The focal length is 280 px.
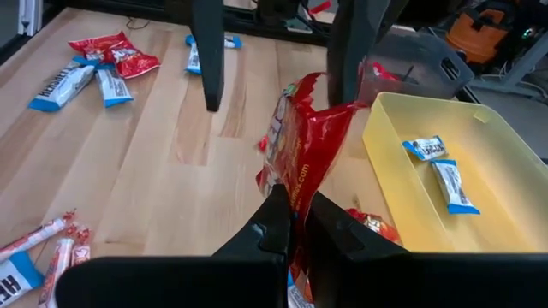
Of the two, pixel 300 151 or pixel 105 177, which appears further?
pixel 105 177

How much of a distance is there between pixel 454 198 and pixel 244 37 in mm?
434

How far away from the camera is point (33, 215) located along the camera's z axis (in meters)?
0.24

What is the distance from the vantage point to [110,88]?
13.53 inches

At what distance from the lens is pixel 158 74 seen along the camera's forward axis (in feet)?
1.32

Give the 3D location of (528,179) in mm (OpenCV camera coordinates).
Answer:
(316, 33, 339)

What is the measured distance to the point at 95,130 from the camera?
0.32 meters

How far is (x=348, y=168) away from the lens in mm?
352

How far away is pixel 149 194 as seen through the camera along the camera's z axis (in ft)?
0.90

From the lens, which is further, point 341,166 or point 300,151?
point 341,166

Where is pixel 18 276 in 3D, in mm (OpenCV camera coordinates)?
(-182, 89, 198)

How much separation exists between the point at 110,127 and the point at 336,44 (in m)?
0.30

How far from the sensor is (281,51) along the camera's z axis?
0.52 meters

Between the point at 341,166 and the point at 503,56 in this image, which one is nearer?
the point at 341,166

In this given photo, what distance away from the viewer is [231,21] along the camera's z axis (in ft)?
1.71

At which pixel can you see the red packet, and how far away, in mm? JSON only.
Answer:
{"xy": [295, 171], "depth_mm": 84}

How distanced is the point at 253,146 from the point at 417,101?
228 millimetres

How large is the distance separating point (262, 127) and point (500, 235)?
0.32 metres
